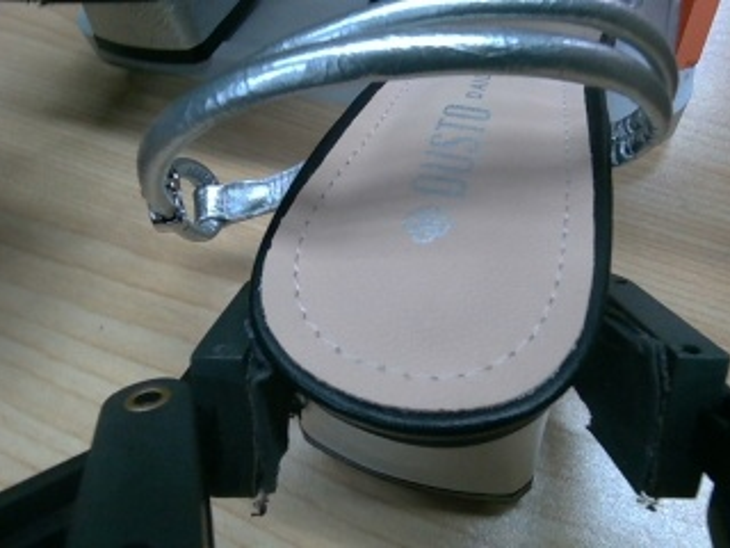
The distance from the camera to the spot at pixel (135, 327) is 14.4 cm.
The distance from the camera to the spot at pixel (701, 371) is 6.2 cm.
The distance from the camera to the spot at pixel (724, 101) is 15.9 cm.
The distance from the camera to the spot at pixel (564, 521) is 10.4 cm.
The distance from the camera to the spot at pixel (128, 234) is 16.3 cm.
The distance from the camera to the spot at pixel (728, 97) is 16.0 cm.
